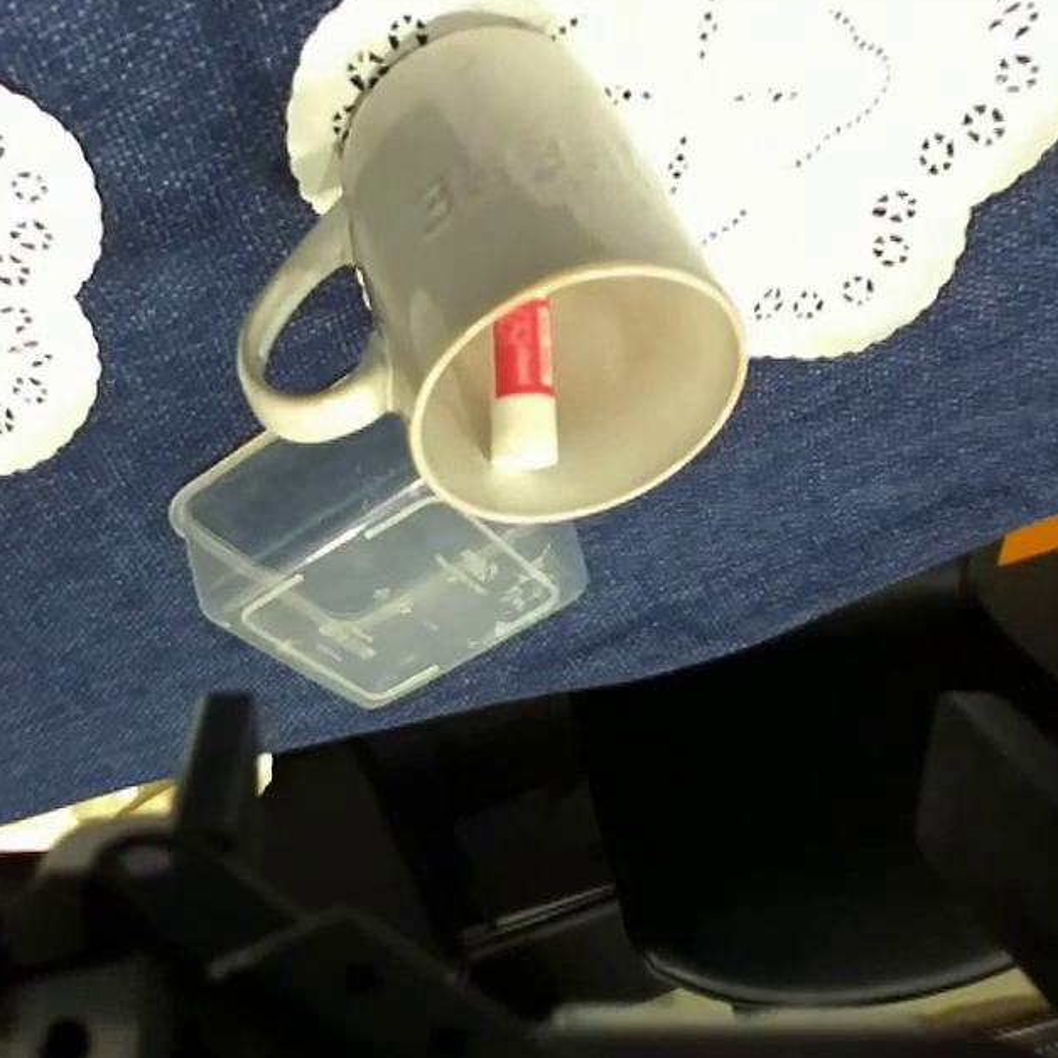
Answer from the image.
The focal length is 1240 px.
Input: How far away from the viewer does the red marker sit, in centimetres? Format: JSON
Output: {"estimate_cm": 33.1}
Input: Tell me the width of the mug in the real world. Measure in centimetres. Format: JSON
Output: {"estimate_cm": 12.4}
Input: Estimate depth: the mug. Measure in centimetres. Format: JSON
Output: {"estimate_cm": 29.6}
